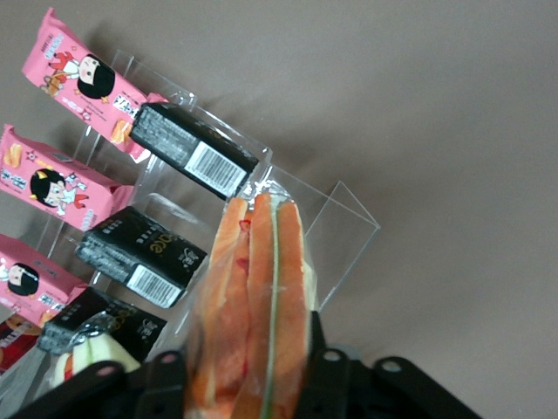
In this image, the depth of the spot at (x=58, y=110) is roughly 33 centimetres.
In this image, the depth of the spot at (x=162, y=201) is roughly 35 centimetres.
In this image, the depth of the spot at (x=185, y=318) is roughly 29 centimetres.
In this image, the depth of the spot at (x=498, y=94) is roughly 32 centimetres.
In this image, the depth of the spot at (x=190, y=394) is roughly 11 centimetres.
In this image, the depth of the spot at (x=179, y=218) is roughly 36 centimetres.
